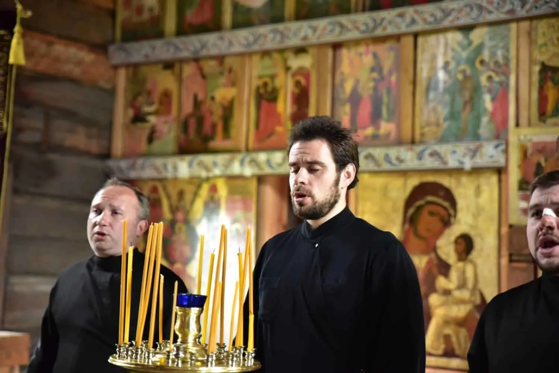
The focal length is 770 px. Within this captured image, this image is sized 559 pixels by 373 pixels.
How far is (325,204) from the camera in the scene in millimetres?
3059

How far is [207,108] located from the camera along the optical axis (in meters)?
7.78

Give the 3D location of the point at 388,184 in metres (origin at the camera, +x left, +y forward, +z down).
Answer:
(-0.95, 6.71, -0.02)

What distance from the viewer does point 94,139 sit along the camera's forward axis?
8.14 metres

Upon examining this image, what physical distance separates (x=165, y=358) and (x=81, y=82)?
20.6ft

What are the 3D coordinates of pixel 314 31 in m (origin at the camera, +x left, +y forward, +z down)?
(-0.33, 7.14, -1.44)

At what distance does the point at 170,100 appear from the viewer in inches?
315

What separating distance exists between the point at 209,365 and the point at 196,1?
6.34 metres

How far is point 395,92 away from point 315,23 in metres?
1.02

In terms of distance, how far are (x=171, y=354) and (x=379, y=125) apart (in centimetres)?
492

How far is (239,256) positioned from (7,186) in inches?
216

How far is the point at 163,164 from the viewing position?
786cm

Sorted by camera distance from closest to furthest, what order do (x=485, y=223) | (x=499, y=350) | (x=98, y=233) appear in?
(x=499, y=350) → (x=98, y=233) → (x=485, y=223)

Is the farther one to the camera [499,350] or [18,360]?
[18,360]

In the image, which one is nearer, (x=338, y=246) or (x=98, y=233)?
(x=338, y=246)

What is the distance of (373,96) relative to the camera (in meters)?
6.90

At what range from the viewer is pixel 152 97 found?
8109 mm

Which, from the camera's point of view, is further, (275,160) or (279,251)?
(275,160)

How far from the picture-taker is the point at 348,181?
10.4ft

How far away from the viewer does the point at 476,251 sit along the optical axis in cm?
627

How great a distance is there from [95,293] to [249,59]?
4.09 meters

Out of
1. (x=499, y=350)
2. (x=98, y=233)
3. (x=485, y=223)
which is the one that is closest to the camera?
(x=499, y=350)

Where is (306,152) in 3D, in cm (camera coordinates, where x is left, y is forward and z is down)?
(-10, 303, -13)
